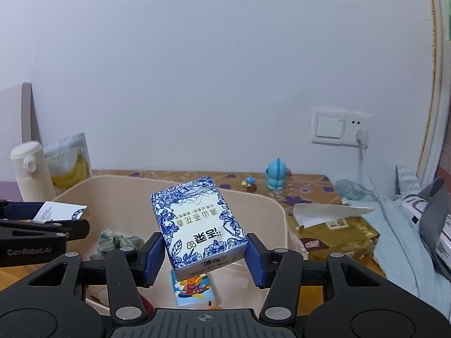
What's the camera depth reading for the bin (millimeters)?

286 millimeters

Judging by the image, how wide do you think the blue figurine is (millimeters)?

58 millimeters

What's the range from the camera to the gold tissue box (millimeters)?

310 millimeters

what's the real distance the blue figurine at x=277, y=175 to the gold tissue box at x=336, y=231
In millimeters, please.

240 millimeters

between the blue figurine and the small colourful pack at x=195, y=288 which is further from camera

the blue figurine

